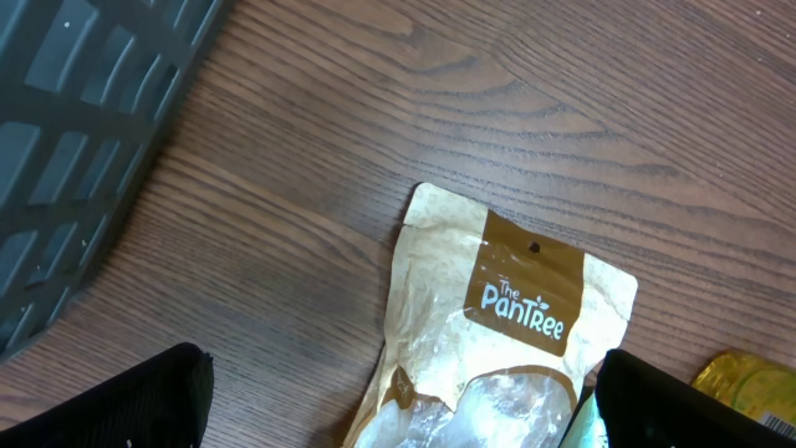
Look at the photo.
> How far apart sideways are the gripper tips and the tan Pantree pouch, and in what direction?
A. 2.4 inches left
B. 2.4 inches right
B
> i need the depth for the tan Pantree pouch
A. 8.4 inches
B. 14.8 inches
A
